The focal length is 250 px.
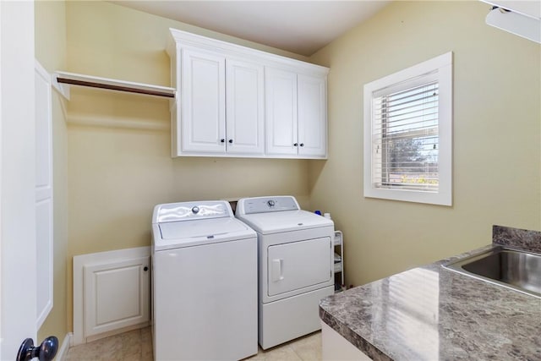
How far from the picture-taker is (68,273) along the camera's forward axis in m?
1.91

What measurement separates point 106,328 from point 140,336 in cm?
27

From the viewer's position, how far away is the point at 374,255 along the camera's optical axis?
220 cm

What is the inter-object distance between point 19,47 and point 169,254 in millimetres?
1246

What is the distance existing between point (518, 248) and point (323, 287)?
128cm

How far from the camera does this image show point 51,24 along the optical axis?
5.25 ft

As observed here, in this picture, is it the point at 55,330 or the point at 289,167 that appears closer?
the point at 55,330

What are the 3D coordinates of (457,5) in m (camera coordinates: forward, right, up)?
(1.59, 1.19, 1.12)

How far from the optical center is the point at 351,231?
95.0 inches

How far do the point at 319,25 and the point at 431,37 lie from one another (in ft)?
3.27

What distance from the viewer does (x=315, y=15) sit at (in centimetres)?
218

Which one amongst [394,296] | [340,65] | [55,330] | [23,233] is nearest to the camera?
[23,233]

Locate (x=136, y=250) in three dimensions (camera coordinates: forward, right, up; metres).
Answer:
(2.15, -1.16, -0.61)

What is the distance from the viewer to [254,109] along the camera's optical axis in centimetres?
225

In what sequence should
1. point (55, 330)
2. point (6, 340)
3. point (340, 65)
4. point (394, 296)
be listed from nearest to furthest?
1. point (6, 340)
2. point (394, 296)
3. point (55, 330)
4. point (340, 65)

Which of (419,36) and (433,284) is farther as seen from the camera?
(419,36)

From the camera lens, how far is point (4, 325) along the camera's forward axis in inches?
18.5

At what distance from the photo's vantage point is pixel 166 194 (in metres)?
2.27

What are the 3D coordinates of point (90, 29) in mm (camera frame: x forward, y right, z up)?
(1990, -1438, 1211)

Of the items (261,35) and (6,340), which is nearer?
(6,340)

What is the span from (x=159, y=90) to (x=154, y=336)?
178 centimetres

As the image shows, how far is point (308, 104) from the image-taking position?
2.54 metres

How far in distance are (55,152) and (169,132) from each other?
85cm
